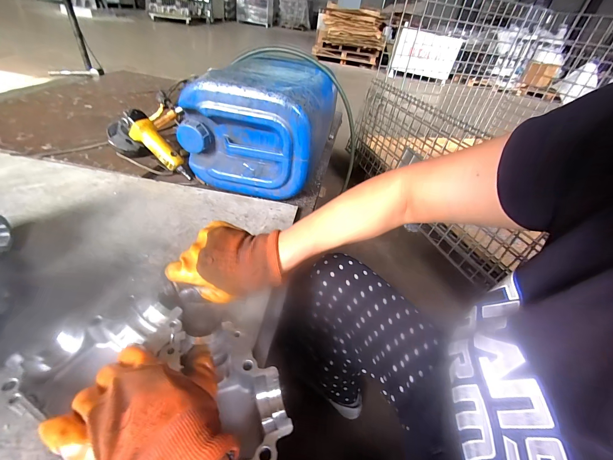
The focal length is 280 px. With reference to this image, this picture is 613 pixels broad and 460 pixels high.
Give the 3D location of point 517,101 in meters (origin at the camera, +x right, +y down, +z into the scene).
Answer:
(1.281, -0.780, 1.676)

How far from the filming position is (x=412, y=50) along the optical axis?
4.644ft

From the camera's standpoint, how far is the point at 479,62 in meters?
1.612

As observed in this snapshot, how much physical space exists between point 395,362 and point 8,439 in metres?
0.466

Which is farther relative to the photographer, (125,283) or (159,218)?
(159,218)

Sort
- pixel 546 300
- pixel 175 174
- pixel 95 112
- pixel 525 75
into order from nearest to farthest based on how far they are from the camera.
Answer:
pixel 546 300 → pixel 175 174 → pixel 95 112 → pixel 525 75

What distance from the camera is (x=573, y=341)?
6.46 inches

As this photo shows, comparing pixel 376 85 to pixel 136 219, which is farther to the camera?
pixel 376 85

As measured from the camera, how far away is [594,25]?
142.5 cm

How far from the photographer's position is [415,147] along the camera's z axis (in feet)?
3.820

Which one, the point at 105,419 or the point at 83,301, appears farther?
the point at 83,301

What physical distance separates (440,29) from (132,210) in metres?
1.708

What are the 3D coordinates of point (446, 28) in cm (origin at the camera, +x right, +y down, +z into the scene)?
(72.3, -104.6, 143.4)

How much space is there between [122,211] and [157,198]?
0.069 metres

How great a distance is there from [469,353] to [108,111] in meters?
1.157

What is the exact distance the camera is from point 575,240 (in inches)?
7.07

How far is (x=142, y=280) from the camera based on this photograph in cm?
41.2

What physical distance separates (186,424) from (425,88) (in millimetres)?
1857

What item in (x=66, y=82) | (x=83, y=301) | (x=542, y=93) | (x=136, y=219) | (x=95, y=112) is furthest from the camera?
(x=542, y=93)

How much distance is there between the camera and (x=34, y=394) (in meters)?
0.271

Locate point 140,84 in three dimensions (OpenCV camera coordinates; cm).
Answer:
(-70.0, -61.4, 116.6)

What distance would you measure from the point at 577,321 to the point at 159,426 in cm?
28.7

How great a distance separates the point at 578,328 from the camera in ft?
0.532
